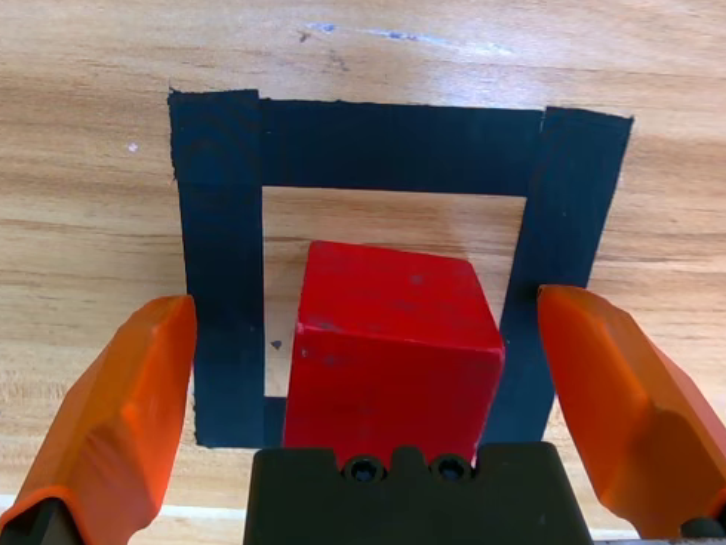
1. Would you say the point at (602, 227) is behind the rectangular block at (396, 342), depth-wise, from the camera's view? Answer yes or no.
yes
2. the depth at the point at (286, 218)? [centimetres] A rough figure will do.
14cm
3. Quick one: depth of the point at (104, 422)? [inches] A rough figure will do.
4in
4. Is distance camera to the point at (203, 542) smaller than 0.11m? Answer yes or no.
no
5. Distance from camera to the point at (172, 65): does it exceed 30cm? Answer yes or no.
no
